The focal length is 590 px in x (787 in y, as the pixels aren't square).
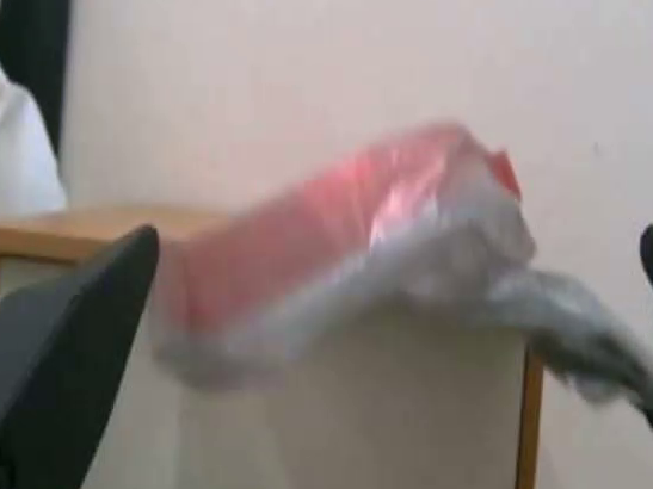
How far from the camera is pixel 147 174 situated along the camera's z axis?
0.73m

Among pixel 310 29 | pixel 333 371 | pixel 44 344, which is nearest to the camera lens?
pixel 44 344

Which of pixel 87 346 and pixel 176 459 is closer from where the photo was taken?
pixel 87 346

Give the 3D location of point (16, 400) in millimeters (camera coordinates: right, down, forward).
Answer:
(-39, 15, 74)

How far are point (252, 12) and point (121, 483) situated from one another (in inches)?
18.23

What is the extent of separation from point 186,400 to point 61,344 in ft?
1.08

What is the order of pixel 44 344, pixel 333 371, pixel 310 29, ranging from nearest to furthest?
pixel 44 344
pixel 333 371
pixel 310 29

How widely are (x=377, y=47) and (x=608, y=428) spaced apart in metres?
0.47

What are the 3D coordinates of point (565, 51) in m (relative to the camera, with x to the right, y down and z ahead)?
(0.299, -0.181, 0.718)

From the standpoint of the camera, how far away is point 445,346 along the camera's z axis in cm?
39.7

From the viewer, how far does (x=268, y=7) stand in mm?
720

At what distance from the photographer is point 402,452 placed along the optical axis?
1.327ft

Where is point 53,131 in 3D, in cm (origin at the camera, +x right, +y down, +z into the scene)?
(-33.0, -10.3, 71.5)

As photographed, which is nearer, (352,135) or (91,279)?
(91,279)

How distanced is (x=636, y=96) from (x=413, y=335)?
0.50 m

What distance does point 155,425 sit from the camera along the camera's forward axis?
403mm

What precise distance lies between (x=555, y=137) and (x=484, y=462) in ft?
1.39

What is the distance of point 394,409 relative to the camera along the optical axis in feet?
1.32

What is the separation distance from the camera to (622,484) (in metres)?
0.75

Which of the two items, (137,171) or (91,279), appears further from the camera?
(137,171)

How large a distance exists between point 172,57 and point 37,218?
0.32 m

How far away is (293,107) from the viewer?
72.6 cm

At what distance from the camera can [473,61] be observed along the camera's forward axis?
0.72 m
